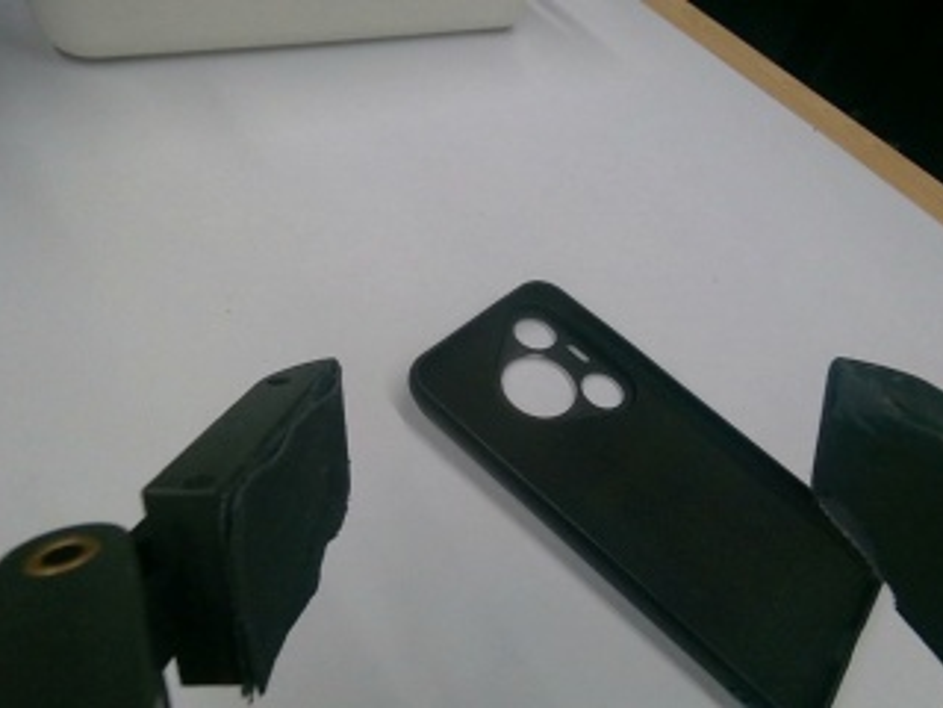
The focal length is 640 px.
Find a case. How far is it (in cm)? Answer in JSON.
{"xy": [652, 500], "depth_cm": 21.9}
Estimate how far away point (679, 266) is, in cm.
30.6
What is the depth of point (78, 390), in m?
0.200
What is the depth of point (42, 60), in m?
0.294
